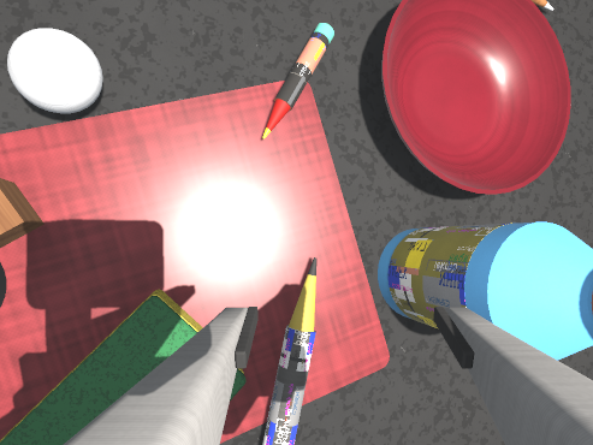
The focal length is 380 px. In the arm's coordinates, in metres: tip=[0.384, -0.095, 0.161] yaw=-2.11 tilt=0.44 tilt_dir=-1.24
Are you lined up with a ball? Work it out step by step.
Ball: at (54, 70)
Spot straight below the gripper: (259, 271)
Offset right in the picture ≈ -0.103 m
Offset up in the picture ≈ 0.099 m
Picture right, in the arm's axes = (cos(yaw), sin(yaw)) = (cos(-2.11), sin(-2.11)) = (-0.513, -0.858)
Picture up, in the arm's axes = (-sin(yaw), cos(yaw)) = (0.858, -0.513)
Move = offset right * picture right + offset up * picture up = -0.103 * (-0.513, -0.858) + 0.099 * (0.858, -0.513) = (0.138, 0.038) m
New position = tip + move = (0.384, -0.095) + (0.138, 0.038) = (0.522, -0.057) m
Length of the move = sqrt(0.138^2 + 0.038^2) = 0.143 m
Lined up (within 0.02 m)? 0.143 >= 0.02, so no
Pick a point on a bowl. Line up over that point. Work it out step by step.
Bowl: at (475, 82)
Spot straight below the gripper: (259, 271)
Offset right in the picture ≈ 0.167 m
Offset up in the picture ≈ 0.142 m
Picture right, in the arm's axes = (cos(yaw), sin(yaw)) = (cos(-2.11), sin(-2.11)) = (-0.513, -0.858)
Picture up, in the arm's axes = (-sin(yaw), cos(yaw)) = (0.858, -0.513)
Move = offset right * picture right + offset up * picture up = 0.167 * (-0.513, -0.858) + 0.142 * (0.858, -0.513) = (0.036, -0.216) m
New position = tip + move = (0.384, -0.095) + (0.036, -0.216) = (0.420, -0.311) m
Length of the move = sqrt(0.036^2 + (-0.216)^2) = 0.219 m
Lined up before the move (within 0.02 m)? 0.219 >= 0.02, so no
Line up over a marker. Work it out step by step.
Marker: at (289, 387)
Spot straight below the gripper: (259, 271)
Offset right in the picture ≈ 0.016 m
Offset up in the picture ≈ -0.067 m
Picture right, in the arm's axes = (cos(yaw), sin(yaw)) = (cos(-2.11), sin(-2.11)) = (-0.513, -0.858)
Picture up, in the arm's axes = (-sin(yaw), cos(yaw)) = (0.858, -0.513)
Move = offset right * picture right + offset up * picture up = 0.016 * (-0.513, -0.858) + (-0.067) * (0.858, -0.513) = (-0.066, 0.021) m
New position = tip + move = (0.384, -0.095) + (-0.066, 0.021) = (0.318, -0.074) m
Length of the move = sqrt((-0.066)^2 + 0.021^2) = 0.069 m
Lined up before the move (within 0.02 m)? 0.069 >= 0.02, so no
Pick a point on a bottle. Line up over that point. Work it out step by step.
Bottle: at (534, 286)
Spot straight below the gripper: (259, 271)
Offset right in the picture ≈ 0.094 m
Offset up in the picture ≈ 0.000 m
Picture right, in the arm's axes = (cos(yaw), sin(yaw)) = (cos(-2.11), sin(-2.11)) = (-0.513, -0.858)
Picture up, in the arm's axes = (-sin(yaw), cos(yaw)) = (0.858, -0.513)
Move = offset right * picture right + offset up * picture up = 0.094 * (-0.513, -0.858) + 0.000 * (0.858, -0.513) = (-0.048, -0.081) m
New position = tip + move = (0.384, -0.095) + (-0.048, -0.081) = (0.336, -0.176) m
Length of the move = sqrt((-0.048)^2 + (-0.081)^2) = 0.094 m
Lined up before the move (within 0.02 m)? 0.094 >= 0.02, so no
